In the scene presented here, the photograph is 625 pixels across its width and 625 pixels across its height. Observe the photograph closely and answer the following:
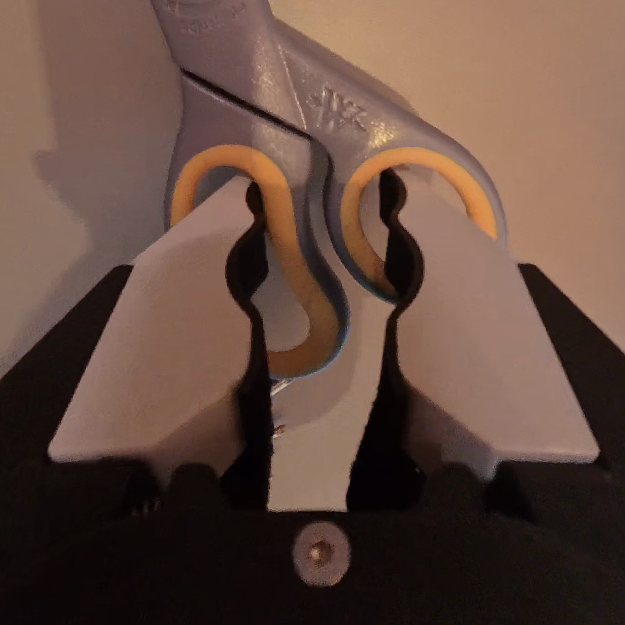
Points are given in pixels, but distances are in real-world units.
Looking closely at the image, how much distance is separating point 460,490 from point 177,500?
3.3cm

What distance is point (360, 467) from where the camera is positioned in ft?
0.763

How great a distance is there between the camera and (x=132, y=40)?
123mm

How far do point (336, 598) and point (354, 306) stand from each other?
138 millimetres

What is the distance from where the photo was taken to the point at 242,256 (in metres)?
0.098

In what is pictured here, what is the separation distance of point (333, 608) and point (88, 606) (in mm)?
22

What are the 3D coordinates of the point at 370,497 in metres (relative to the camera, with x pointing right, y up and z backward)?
(0.025, -0.074, -0.232)

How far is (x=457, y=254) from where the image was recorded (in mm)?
95

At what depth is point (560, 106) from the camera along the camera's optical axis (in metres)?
0.148

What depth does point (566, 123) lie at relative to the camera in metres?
0.153

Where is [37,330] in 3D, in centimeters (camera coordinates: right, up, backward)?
(-9.3, -0.3, -17.5)

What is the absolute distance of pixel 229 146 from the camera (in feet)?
0.339

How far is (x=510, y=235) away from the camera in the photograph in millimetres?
176

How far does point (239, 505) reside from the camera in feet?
0.777

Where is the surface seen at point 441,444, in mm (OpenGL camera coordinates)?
(18, -17, -73)
